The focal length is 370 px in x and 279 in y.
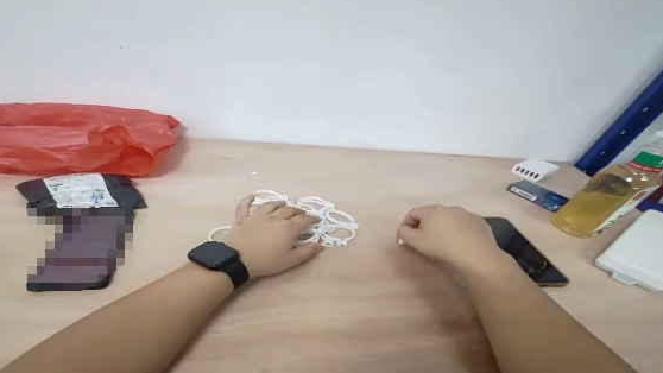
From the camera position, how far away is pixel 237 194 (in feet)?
1.864

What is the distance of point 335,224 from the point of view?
0.507 meters

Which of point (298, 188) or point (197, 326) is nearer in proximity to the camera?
point (197, 326)

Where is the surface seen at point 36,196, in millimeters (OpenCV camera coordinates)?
(-410, 17, 455)

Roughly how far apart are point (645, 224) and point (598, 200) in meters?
0.109

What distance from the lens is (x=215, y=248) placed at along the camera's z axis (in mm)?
360

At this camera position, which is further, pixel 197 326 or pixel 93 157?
pixel 93 157

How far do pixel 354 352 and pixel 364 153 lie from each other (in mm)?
503

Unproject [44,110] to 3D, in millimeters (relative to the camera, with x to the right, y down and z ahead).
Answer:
(-518, -180, 605)

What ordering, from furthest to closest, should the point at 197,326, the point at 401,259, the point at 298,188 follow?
the point at 298,188 > the point at 401,259 > the point at 197,326

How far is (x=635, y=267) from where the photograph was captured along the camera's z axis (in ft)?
1.736

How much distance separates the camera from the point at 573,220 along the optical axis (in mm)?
632

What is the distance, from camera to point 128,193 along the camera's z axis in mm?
515

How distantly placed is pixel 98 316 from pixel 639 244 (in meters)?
0.688

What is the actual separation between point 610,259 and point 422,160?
359mm

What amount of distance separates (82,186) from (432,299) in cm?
51.6

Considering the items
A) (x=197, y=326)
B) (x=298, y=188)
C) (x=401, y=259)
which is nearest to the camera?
(x=197, y=326)

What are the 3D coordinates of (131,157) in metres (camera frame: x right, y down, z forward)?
(-0.323, -0.062, 0.554)

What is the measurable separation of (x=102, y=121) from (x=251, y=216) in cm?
41.6

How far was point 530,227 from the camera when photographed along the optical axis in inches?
23.87

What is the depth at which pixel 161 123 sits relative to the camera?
2.122 feet

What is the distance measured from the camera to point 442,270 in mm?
489
